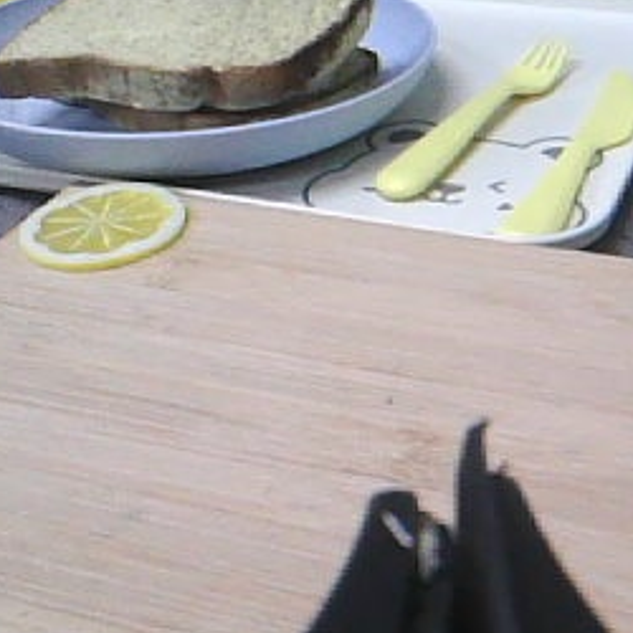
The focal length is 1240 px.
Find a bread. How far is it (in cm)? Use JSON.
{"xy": [183, 26], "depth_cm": 50.2}
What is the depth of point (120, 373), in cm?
37.4
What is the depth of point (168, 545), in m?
0.311
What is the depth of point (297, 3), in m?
0.505
